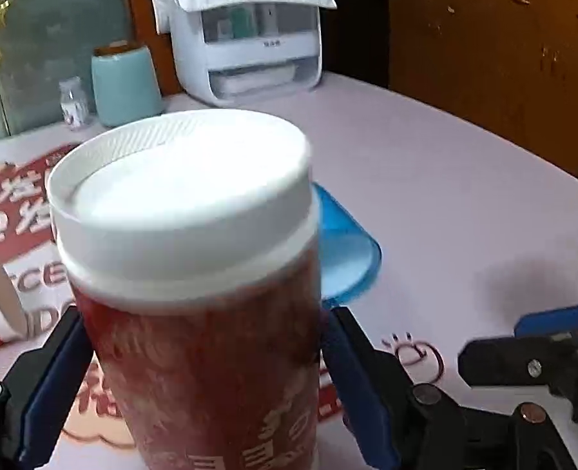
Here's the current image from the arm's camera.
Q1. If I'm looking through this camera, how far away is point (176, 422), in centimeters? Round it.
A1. roughly 10 centimeters

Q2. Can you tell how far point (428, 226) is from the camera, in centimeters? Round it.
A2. roughly 37 centimeters

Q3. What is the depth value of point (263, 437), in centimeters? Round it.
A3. roughly 11 centimeters

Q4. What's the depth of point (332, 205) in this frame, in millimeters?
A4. roughly 289 millimeters

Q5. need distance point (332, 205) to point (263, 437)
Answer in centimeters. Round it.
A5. roughly 20 centimeters

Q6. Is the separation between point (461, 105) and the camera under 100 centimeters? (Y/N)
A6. N

